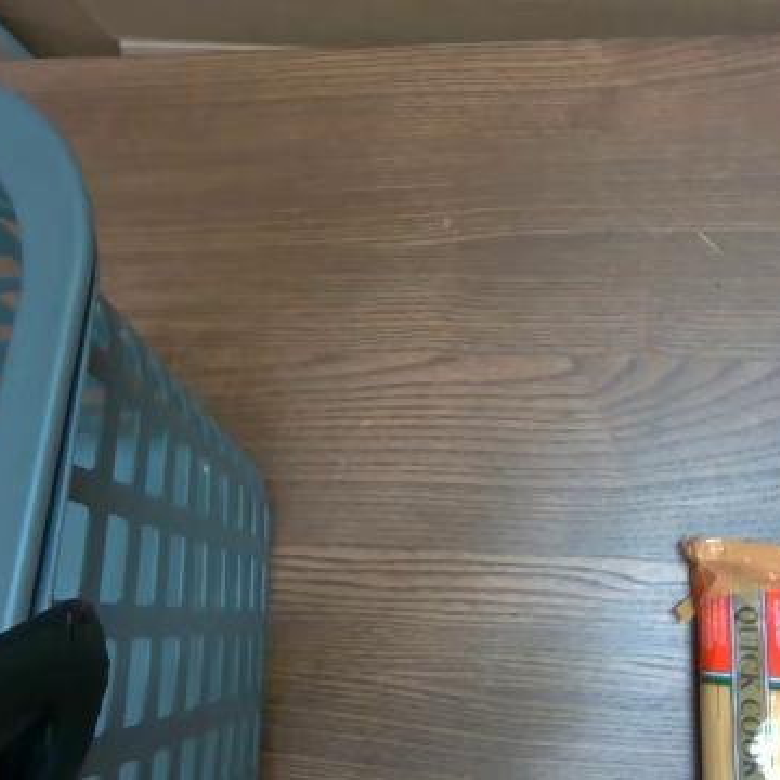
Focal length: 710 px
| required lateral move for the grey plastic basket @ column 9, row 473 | left |
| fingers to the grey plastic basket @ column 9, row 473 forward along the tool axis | 5 cm |
